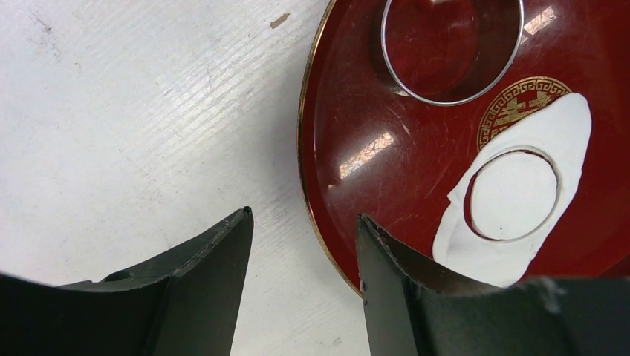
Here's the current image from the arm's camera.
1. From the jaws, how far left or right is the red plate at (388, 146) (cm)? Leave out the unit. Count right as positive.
5.1
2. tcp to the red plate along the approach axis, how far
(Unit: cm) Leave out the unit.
6.4
